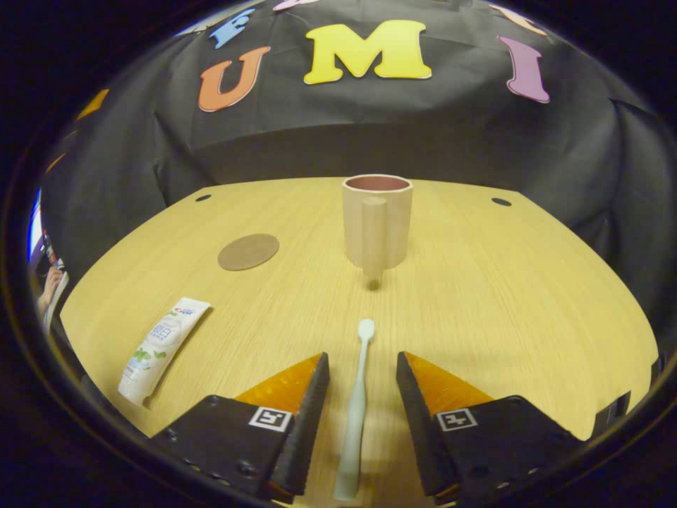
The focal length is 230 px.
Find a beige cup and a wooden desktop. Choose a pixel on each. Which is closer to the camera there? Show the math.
Beige cup: at (376, 222), depth ≈ 18.4 cm
Wooden desktop: at (512, 296), depth ≈ 20.6 cm
Comparison: 18.4 < 20.6
Closer: beige cup
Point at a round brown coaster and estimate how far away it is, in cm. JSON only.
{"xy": [249, 251], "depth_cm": 27.2}
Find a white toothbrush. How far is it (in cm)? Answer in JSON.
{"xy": [357, 409], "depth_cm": 11.3}
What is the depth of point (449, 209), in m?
0.407
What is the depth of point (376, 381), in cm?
13.9
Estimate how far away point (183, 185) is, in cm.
58.6
